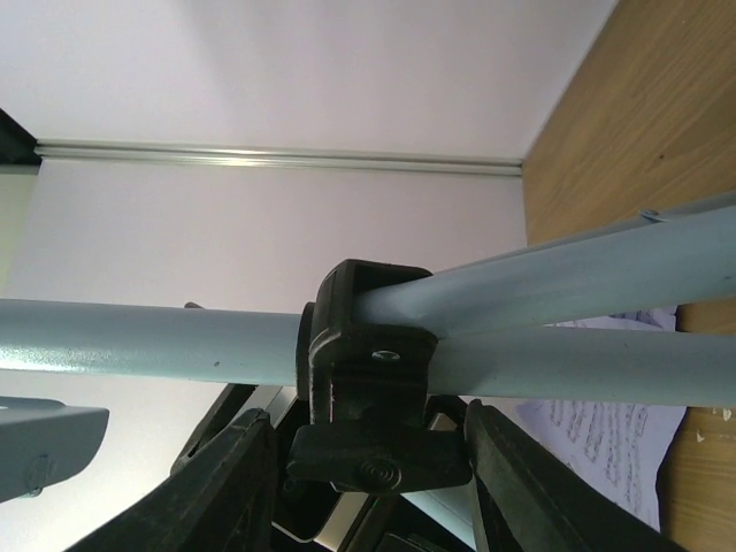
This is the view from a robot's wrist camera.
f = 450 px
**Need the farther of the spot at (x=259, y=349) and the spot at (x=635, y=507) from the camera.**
The spot at (x=635, y=507)

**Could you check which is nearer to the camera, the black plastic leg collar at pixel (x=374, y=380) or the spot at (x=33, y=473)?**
The black plastic leg collar at pixel (x=374, y=380)

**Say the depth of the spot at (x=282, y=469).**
13.9 cm

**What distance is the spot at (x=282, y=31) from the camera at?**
58.2 cm

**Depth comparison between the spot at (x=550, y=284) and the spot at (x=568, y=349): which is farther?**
The spot at (x=568, y=349)

